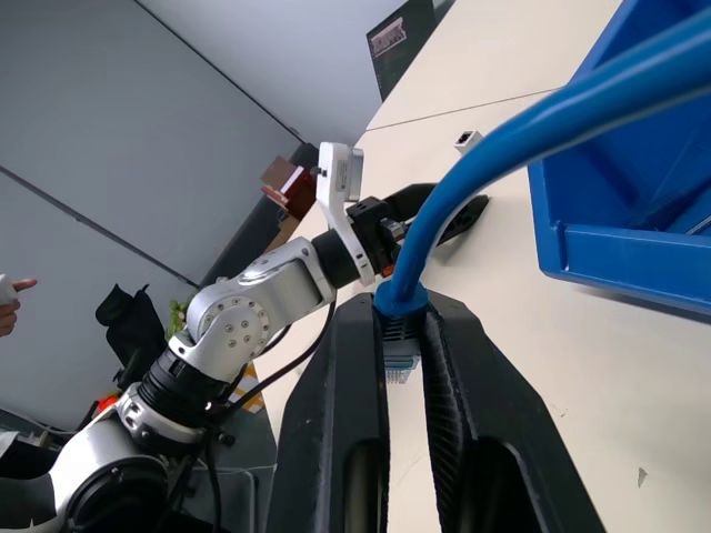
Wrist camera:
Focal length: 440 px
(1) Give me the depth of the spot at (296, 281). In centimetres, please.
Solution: 32.9 centimetres
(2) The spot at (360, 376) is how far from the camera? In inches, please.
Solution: 2.6 inches
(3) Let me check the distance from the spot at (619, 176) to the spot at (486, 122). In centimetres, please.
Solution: 21.8 centimetres
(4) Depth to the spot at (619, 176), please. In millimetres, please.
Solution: 211 millimetres
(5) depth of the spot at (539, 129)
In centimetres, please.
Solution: 5.3 centimetres
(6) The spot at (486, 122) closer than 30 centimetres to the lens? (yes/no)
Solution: no
